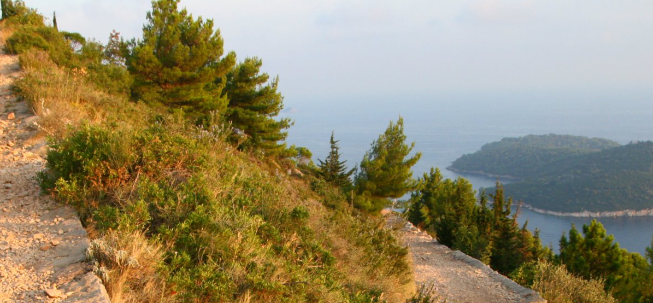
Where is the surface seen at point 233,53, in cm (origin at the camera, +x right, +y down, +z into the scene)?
(-354, -366, 1742)

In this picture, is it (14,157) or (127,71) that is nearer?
(14,157)

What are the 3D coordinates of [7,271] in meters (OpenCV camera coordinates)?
(-2.44, 0.91, 3.34)

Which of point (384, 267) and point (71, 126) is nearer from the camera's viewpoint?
point (71, 126)

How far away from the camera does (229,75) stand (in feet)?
69.6

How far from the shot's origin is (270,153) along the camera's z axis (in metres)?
21.2

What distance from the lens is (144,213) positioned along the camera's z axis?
13.5 ft

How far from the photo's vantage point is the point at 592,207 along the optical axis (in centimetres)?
6130

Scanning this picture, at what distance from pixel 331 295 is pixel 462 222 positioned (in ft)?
62.5

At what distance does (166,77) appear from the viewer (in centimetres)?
1562

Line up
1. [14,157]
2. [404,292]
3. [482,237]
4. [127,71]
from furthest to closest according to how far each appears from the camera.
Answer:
1. [482,237]
2. [127,71]
3. [404,292]
4. [14,157]

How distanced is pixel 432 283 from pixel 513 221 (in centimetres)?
1659

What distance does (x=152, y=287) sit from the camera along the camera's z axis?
3.32m

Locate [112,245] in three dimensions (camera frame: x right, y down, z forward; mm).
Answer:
(-1718, 753, 3576)

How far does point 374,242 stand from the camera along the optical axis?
10.0 m

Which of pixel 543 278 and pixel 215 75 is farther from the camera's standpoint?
pixel 215 75

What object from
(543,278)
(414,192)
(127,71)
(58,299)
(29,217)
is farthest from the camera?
(414,192)

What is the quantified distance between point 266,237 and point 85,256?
1.95 meters

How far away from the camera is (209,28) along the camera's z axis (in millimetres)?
16811

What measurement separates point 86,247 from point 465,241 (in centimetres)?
1797

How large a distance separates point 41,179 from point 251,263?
285cm

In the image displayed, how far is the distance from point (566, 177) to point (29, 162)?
248ft

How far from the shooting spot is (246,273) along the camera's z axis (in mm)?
3843
